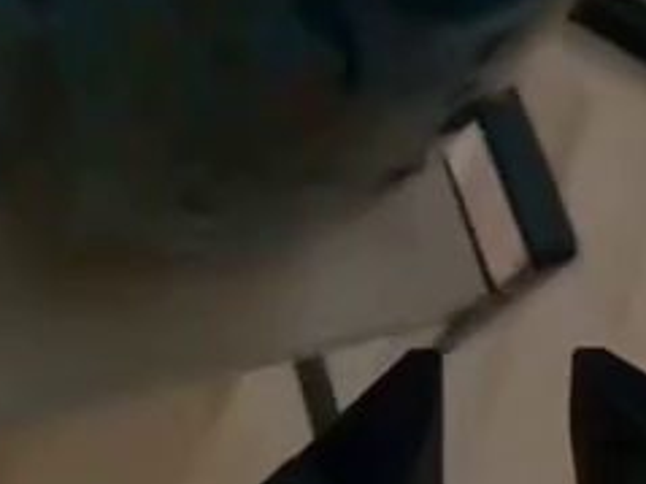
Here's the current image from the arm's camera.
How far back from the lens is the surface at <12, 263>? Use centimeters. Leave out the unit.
16.4

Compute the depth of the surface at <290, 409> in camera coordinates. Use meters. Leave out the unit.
0.318

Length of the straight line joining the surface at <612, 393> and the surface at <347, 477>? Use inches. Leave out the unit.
1.3

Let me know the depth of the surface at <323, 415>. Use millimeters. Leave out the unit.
320

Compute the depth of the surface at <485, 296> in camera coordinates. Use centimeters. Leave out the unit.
18.6

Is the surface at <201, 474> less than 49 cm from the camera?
yes

